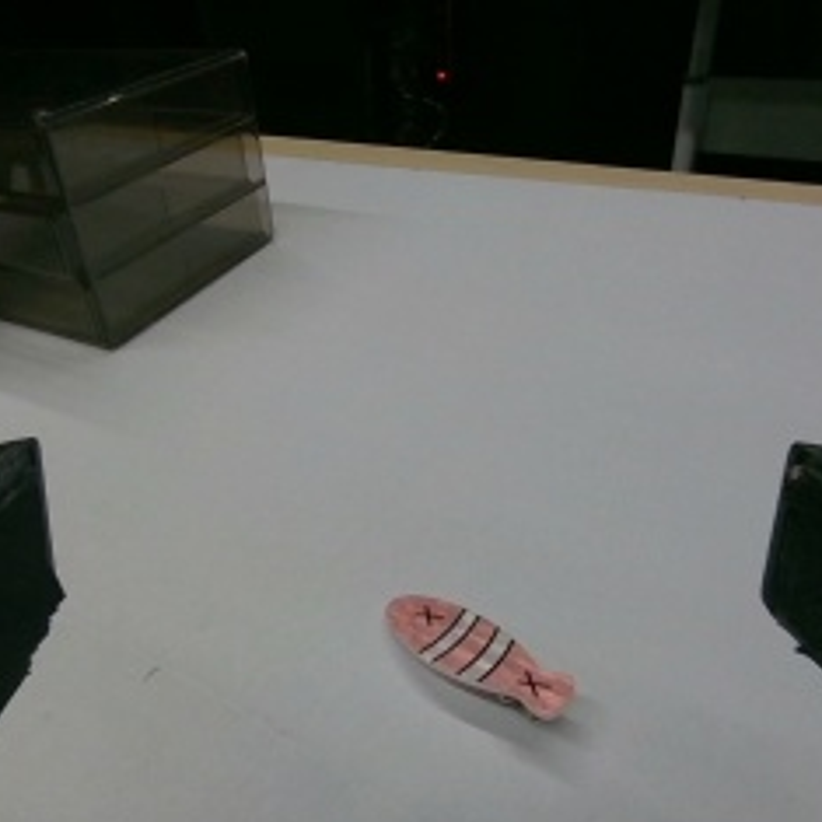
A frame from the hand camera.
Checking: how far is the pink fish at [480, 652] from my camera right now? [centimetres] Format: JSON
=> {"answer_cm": 19.1}
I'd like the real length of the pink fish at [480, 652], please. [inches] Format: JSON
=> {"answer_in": 2.1}
